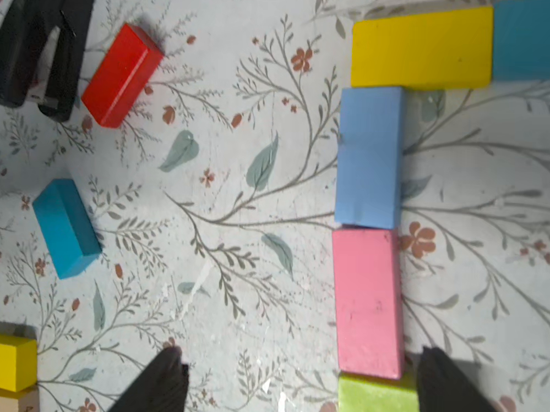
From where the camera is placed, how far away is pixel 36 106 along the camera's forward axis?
1.004 feet

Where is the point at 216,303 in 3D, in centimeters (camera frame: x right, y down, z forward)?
(-3.3, 5.2, 23.0)

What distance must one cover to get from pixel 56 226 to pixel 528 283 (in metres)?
0.285

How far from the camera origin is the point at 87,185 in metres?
0.280

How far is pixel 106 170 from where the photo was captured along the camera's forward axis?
270 mm

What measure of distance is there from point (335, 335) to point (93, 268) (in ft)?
0.586

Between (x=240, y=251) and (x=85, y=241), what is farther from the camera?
(x=85, y=241)

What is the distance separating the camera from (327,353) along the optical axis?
0.199 metres

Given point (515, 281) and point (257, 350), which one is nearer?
point (515, 281)

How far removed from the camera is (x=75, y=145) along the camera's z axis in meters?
0.285

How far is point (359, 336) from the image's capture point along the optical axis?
0.575 feet

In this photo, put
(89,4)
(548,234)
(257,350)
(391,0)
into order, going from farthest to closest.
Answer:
(89,4)
(257,350)
(391,0)
(548,234)

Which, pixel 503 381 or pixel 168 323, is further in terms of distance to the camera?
pixel 168 323

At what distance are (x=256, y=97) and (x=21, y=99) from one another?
0.165 metres

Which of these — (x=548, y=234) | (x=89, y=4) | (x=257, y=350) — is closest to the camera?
(x=548, y=234)

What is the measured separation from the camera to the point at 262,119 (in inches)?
8.25

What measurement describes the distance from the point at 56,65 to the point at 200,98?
0.409 feet

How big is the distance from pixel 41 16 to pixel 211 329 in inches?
8.68

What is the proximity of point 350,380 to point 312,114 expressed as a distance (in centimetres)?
12.3

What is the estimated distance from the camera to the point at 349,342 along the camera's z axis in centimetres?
17.7

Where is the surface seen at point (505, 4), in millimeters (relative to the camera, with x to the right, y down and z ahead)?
(96, -78, 138)

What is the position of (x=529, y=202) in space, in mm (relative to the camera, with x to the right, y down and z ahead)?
(109, -2, 151)

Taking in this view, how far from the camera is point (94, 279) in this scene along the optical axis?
279 mm
